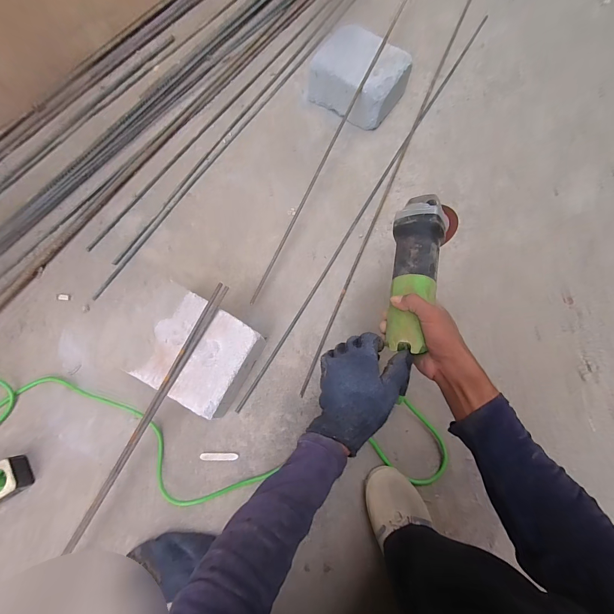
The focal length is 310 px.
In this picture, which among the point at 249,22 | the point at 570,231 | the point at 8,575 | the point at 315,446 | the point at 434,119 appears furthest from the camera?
the point at 249,22

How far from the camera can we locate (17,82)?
769 millimetres

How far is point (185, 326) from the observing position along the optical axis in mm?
529

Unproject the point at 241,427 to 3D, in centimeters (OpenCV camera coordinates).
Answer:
(-12.1, 22.2, 57.3)

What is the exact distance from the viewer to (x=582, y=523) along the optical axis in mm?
284

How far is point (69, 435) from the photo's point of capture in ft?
1.865

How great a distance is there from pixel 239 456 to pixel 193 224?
1.619ft

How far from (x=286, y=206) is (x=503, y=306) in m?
0.514

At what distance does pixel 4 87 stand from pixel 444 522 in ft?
4.446

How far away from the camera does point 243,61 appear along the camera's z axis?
2.863 feet

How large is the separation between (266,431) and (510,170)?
2.642 ft

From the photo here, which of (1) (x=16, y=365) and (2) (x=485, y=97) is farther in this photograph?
(2) (x=485, y=97)

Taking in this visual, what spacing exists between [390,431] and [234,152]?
0.717 metres

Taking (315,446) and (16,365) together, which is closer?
(315,446)

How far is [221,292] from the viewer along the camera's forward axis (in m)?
0.525

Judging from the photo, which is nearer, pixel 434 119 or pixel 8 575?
pixel 8 575

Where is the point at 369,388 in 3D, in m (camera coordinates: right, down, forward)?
(0.072, 0.094, 0.360)

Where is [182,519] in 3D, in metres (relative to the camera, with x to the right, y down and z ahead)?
(-0.210, 0.357, 0.523)

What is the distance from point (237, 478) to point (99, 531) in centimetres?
24.0

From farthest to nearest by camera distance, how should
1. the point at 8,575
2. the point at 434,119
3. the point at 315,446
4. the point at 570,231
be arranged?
the point at 434,119 → the point at 570,231 → the point at 8,575 → the point at 315,446

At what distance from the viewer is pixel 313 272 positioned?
663mm

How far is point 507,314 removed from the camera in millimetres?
637

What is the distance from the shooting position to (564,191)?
0.734 meters
